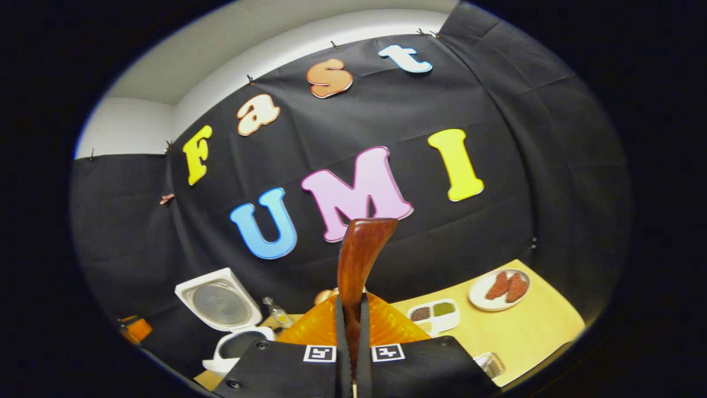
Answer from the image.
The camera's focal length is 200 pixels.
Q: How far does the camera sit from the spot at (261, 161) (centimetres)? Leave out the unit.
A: 75.1
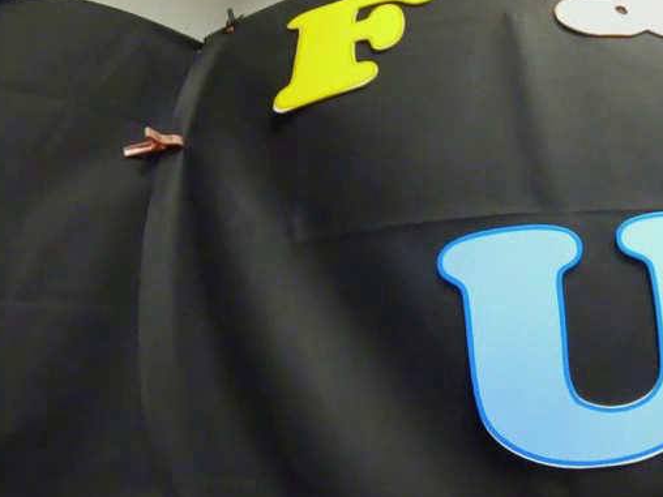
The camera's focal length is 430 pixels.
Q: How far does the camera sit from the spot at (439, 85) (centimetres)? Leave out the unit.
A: 53.6
